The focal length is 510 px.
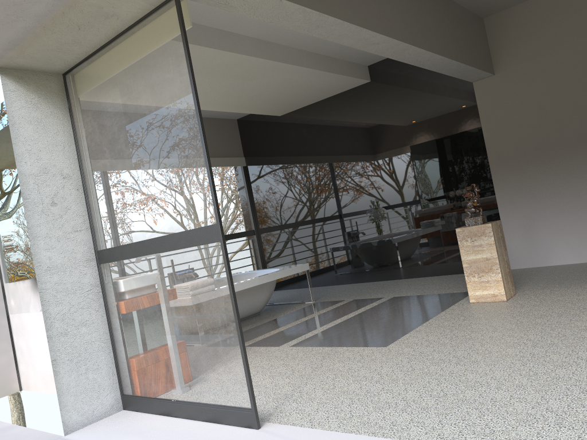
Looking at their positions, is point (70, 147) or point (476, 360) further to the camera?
point (70, 147)

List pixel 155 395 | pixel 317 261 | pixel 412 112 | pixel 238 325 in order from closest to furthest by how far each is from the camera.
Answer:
pixel 155 395, pixel 238 325, pixel 412 112, pixel 317 261

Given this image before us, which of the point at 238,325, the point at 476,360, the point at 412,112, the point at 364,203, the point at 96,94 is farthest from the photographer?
the point at 364,203

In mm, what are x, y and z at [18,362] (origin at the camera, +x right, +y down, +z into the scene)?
(-2506, 1347, 4625)

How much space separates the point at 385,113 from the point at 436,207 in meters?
1.46

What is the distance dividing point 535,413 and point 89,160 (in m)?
3.32

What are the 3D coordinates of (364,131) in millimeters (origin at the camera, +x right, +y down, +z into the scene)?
(1009, -1180, 7186)

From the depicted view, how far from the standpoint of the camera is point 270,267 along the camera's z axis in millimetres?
8571

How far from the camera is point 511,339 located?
10.9 feet

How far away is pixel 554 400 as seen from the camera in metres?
2.29

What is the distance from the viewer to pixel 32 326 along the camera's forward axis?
436 centimetres

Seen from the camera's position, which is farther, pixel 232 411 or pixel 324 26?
pixel 324 26

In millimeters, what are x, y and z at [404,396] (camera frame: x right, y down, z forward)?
(588, 959, 2680)

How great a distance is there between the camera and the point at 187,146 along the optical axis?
3.90 meters

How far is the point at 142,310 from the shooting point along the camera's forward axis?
2.25m

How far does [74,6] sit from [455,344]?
308cm

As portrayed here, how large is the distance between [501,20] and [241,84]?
123 inches

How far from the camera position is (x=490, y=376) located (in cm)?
273

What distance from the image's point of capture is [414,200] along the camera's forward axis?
6.82 meters

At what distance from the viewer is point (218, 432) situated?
8.77ft

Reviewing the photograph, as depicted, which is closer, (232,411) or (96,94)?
(232,411)

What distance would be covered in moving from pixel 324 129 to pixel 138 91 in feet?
11.9

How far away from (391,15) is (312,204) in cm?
409
